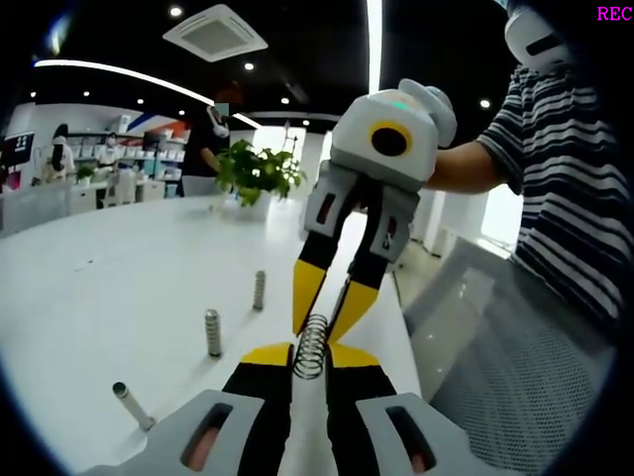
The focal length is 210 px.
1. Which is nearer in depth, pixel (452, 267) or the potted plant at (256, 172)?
Pixel (452, 267)
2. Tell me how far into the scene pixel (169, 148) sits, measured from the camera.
3.42 m
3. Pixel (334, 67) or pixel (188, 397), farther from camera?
Pixel (334, 67)
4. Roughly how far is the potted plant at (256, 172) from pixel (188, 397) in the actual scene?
0.79 m
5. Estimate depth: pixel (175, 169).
3.63 m
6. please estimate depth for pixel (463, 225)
3.54 m
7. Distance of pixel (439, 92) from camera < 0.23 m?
Yes
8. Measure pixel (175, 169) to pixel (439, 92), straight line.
4.93 m
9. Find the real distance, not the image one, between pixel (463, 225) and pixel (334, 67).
3.85 m
